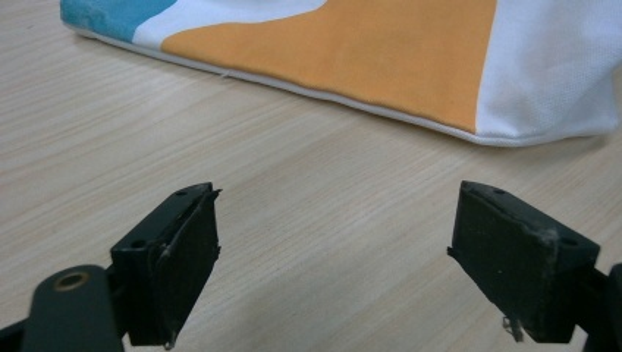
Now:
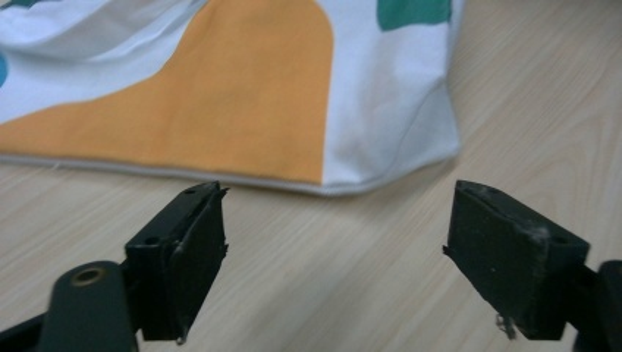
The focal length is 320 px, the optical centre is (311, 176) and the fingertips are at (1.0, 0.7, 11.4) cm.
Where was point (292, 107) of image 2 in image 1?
[448, 59]
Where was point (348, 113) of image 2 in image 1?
[508, 73]
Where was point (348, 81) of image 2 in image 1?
[509, 43]
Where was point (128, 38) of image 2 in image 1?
out of view
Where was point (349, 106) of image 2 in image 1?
[510, 67]
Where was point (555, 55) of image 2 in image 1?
out of view
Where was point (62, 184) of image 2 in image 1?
[226, 91]
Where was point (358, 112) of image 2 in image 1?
[521, 72]
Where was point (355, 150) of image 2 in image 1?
[518, 105]
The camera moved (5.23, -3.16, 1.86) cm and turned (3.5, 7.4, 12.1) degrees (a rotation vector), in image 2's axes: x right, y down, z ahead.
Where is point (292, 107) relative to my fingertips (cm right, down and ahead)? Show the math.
In image 1: (448, 59)
Lens distortion: small
With the camera's turn undone = (448, 59) rotated by (-3.5, -7.4, -12.1) degrees = (376, 65)
Parallax in x = 376 - 292 = 84 px
Pixels from centre = 376 - 311 = 65 px
Depth = (focal length * move right - pixels from centre * move ahead) / parallax = (320 * 5.23 - 65 * 1.86) / 84 = (1673.6 - 120.9) / 84 = 1552.7 / 84 = 18.5 cm
Right of the camera = (x - centre x) * depth / focal length = (292 - 311) * 18.5 / 320 = -1.1 cm
Down from the camera = (y - centre y) * depth / focal length = (107 - 176) * 18.5 / 320 = -4.0 cm
From the fingertips = (right, down, depth) - fingertips = (-1.1, -4.0, 18.5) - (1.0, 0.7, 11.4) = (-2.1, -4.7, 7.1) cm
Between the fingers? no
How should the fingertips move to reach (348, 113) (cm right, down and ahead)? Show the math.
In image 1: (508, 73)
Lens distortion: small
With the camera's turn undone = (508, 73) rotated by (-3.5, -7.4, -12.1) degrees = (431, 68)
Parallax in x = 431 - 348 = 83 px
Pixels from centre = 431 - 311 = 120 px
Depth = (focal length * move right - pixels from centre * move ahead) / parallax = (320 * 5.23 - 120 * 1.86) / 83 = (1673.6 - 223.2) / 83 = 1450.4 / 83 = 17.5 cm
Right of the camera = (x - centre x) * depth / focal length = (348 - 311) * 17.5 / 320 = 2.0 cm
Down from the camera = (y - centre y) * depth / focal length = (113 - 176) * 17.5 / 320 = -3.4 cm
From the fingertips = (right, down, depth) - fingertips = (2.0, -3.4, 17.5) - (1.0, 0.7, 11.4) = (1.0, -4.1, 6.1) cm
Between the fingers? no
